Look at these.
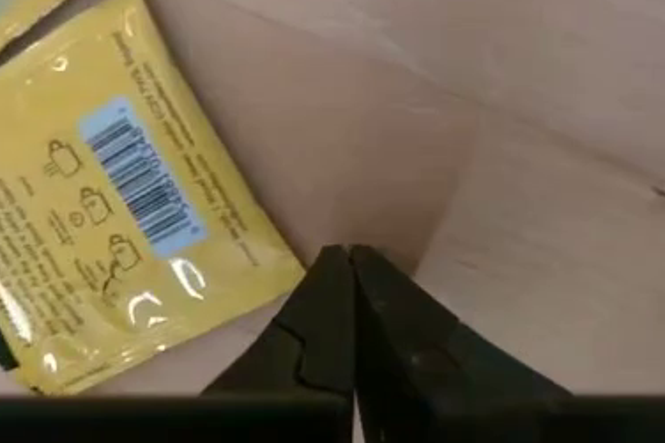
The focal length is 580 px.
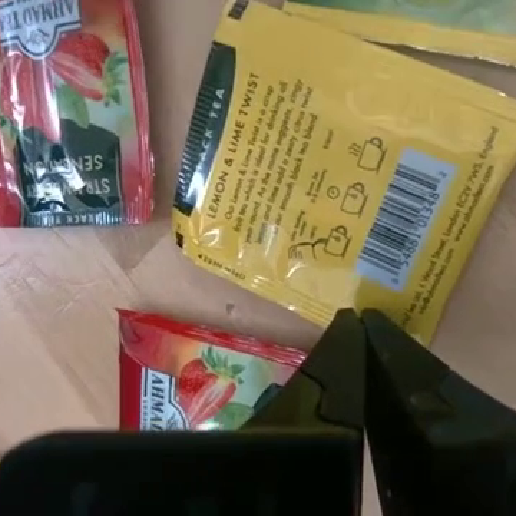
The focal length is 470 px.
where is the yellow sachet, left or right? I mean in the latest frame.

right

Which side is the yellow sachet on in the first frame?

left

